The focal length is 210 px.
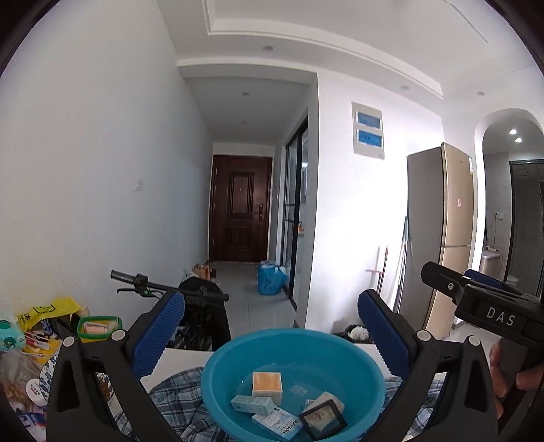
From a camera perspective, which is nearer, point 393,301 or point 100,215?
point 100,215

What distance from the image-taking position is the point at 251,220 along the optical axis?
167.18 inches

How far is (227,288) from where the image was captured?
2902 mm

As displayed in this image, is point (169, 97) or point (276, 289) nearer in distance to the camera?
point (169, 97)

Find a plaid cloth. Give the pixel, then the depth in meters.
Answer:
[177,388], 0.316 meters

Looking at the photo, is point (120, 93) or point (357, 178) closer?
point (120, 93)

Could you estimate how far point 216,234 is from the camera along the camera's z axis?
164.71 inches

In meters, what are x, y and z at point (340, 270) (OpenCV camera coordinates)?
(0.571, 0.340, 1.637)

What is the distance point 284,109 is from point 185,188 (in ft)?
5.27

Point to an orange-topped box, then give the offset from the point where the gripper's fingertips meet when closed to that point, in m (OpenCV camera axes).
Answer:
[267, 388], offset (-0.008, 0.272, 0.189)

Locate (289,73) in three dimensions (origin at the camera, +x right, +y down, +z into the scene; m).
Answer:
(0.162, -1.429, 1.526)

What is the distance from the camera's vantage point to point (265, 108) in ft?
7.90

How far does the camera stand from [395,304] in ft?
5.61

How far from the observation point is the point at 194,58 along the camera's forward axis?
4.278ft

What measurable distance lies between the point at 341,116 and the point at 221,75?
1185mm

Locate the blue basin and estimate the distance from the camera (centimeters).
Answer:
(238, 357), 40.1 centimeters

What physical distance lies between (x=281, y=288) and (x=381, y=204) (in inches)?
71.97

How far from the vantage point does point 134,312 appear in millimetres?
1086

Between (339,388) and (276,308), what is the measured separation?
2.09 meters

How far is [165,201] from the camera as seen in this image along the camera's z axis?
1.70m
